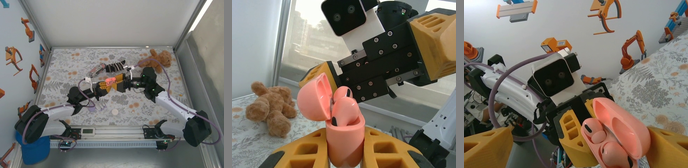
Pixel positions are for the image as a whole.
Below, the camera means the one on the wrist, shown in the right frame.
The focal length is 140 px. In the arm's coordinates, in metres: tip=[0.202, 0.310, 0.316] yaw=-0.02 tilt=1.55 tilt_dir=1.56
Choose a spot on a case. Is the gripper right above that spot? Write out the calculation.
Case: pixel (621, 133)
Spot straight below the gripper: (592, 148)
Offset right in the image ≈ 0.026 m
Offset up in the image ≈ -0.001 m
Image right, in the arm's axes = (cos(yaw), sin(yaw)) = (cos(-0.02), sin(-0.02)) = (1.000, -0.020)
Image up, in the arm's axes = (-sin(yaw), cos(yaw)) = (0.020, 1.000)
Move = offset right · image right + offset up · image up = 0.026 · (1.000, -0.020) + (-0.001) · (0.020, 1.000) = (0.026, -0.002) m
Goal = tip + move = (0.202, 0.310) + (0.026, -0.002) = (0.228, 0.308) m
Distance to move = √(0.026² + (-0.002)²) = 0.026 m
Lined up (within 0.02 m)? 0.026 ≥ 0.02, so no
